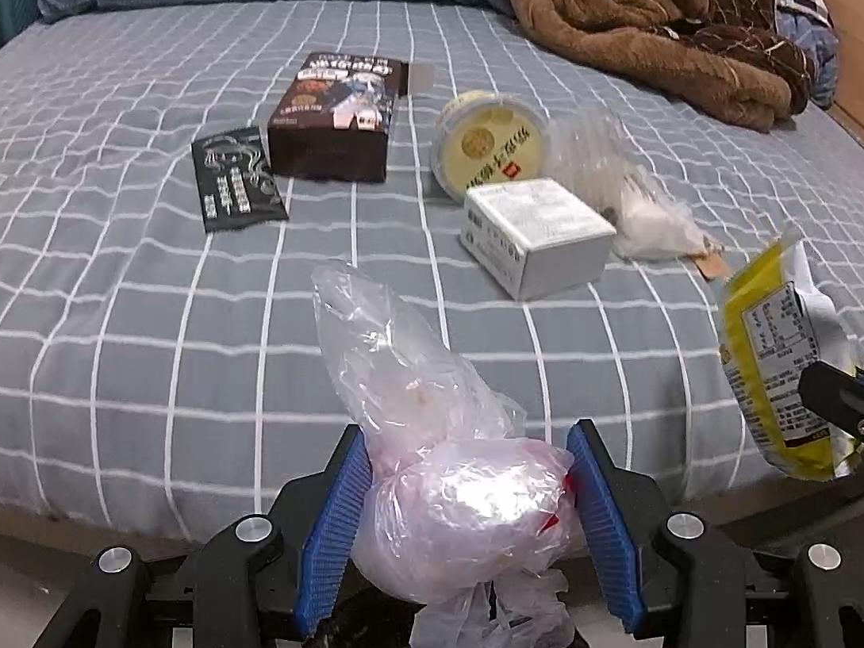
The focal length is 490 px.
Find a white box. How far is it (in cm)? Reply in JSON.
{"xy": [535, 237], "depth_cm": 26.7}
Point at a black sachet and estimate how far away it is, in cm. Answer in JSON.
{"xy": [234, 182], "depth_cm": 32.3}
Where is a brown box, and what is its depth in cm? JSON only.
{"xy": [337, 118], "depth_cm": 32.2}
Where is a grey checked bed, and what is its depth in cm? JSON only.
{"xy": [75, 277], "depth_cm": 23.8}
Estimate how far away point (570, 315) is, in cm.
28.7
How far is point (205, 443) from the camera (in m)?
0.21
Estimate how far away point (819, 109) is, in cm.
99.2
